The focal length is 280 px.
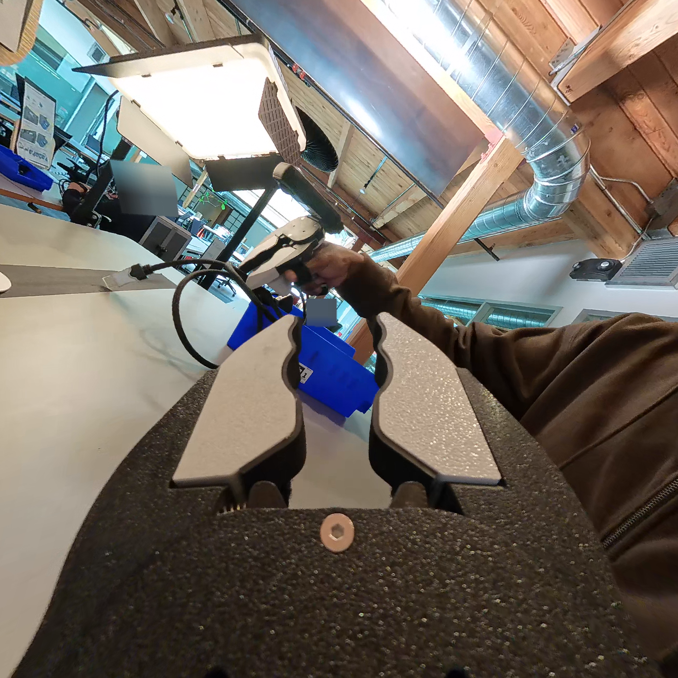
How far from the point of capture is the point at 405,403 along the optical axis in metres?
0.080

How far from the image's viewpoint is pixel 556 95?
1425 mm

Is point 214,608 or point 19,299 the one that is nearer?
point 214,608

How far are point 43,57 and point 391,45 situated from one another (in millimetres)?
6393

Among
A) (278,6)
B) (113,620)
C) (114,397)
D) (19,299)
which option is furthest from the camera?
(278,6)

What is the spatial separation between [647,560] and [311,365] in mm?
433

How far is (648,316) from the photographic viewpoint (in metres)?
0.377

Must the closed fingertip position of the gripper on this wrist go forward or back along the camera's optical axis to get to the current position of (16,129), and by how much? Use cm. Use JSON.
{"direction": "forward", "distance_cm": 164.8}

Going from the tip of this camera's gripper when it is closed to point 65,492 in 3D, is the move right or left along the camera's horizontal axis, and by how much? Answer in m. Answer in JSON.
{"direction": "left", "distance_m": 0.139}

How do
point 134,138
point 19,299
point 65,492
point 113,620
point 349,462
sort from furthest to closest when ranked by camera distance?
point 134,138 > point 349,462 > point 19,299 > point 65,492 > point 113,620

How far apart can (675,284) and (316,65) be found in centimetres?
261.8

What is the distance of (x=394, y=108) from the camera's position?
1921mm

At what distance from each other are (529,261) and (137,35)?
7.100 metres

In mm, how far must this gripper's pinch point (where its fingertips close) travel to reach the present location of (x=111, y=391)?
201

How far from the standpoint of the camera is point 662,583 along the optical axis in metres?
0.226

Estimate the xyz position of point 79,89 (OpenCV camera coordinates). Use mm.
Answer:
(-4340, -4169, 4753)

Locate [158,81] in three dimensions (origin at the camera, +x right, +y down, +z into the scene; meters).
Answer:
(-0.283, -0.403, 0.445)

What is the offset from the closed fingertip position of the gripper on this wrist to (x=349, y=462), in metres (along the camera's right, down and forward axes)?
(0.016, 0.180, 0.249)

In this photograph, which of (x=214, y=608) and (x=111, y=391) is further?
(x=111, y=391)

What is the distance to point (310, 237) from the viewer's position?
0.403 m

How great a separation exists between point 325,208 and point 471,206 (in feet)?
6.105

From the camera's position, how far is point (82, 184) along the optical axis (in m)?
1.983

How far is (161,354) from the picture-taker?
31.8cm

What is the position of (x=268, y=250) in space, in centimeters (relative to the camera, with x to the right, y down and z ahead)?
(-10.6, -13.2, 42.6)

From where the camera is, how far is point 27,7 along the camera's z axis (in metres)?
0.248

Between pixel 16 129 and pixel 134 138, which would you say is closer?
pixel 134 138

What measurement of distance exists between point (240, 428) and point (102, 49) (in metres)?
8.119
